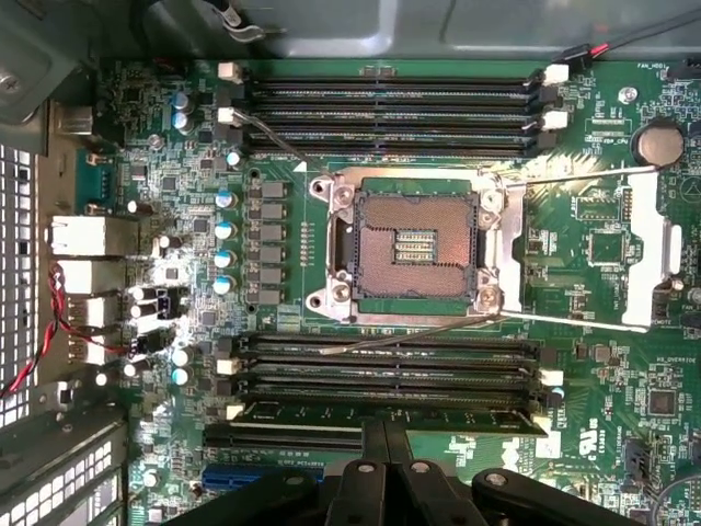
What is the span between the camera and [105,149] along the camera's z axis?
21.2 cm

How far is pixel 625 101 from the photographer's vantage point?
203 mm

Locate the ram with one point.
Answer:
[385,416]

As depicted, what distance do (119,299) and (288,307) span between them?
8.6 centimetres

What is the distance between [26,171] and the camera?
177 millimetres

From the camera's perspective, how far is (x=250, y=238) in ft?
0.70

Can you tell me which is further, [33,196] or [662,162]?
[662,162]

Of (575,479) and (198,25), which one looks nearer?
(198,25)

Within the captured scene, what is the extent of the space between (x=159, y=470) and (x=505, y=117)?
0.25 meters

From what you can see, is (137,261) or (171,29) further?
(137,261)

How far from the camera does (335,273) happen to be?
0.686 ft

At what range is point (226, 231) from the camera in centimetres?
20.6

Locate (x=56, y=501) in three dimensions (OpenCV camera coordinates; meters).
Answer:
(-0.117, 0.093, 0.170)

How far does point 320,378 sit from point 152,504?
110 millimetres

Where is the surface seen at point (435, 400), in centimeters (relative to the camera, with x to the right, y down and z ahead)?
(4.2, 6.4, 20.9)

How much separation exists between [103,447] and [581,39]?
28.7cm

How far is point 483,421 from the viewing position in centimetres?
19.1

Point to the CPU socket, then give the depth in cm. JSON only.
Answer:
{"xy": [414, 246], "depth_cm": 20.9}

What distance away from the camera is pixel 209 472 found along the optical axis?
209 millimetres
